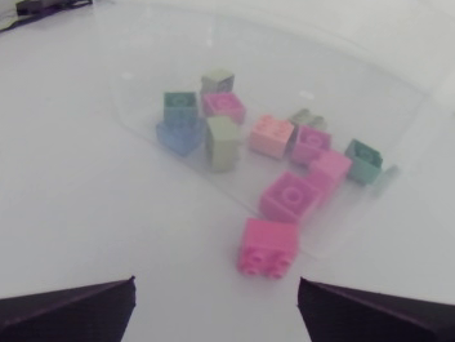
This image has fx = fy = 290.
How much jaw opening does the loose brick at 268,245 require?

1.3in

